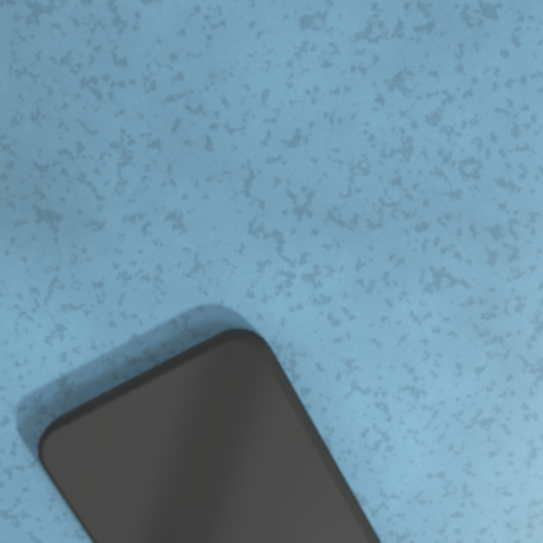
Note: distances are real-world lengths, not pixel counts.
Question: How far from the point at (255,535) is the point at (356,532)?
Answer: Close to 29 mm.

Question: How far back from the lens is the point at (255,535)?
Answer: That's 218 mm.

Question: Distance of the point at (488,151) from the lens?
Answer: Roughly 203 mm from the viewpoint.

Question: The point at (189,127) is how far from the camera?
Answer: It's about 206 mm away.

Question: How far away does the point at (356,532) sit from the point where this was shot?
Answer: 216 mm or so.

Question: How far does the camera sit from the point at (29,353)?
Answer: I'd say 219 mm.

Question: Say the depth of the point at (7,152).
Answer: 209 mm.

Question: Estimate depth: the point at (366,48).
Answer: The camera is 200 mm from the point at (366,48).

